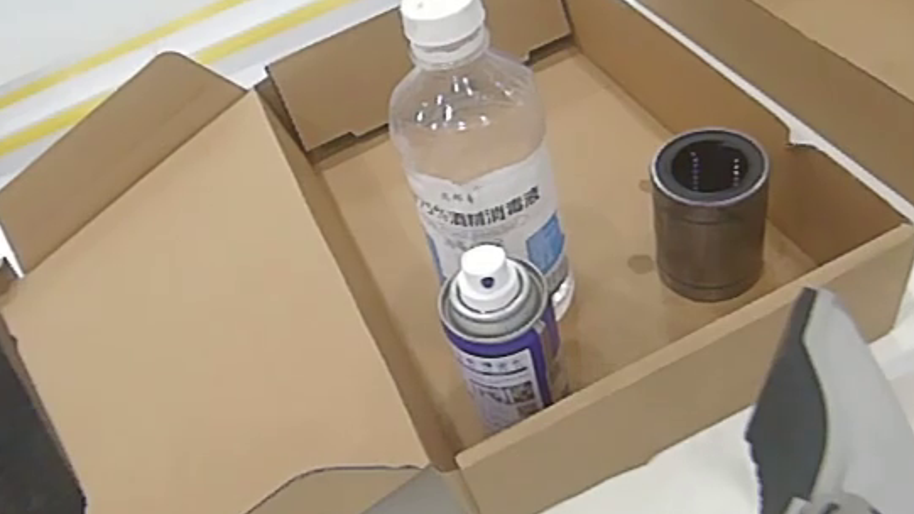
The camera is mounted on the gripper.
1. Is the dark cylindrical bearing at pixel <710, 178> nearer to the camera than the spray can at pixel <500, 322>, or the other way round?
spray can
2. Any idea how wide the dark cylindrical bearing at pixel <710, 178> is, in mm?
47
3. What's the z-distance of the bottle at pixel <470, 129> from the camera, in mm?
320
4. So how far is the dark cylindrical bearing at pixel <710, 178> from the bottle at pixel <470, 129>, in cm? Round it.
13
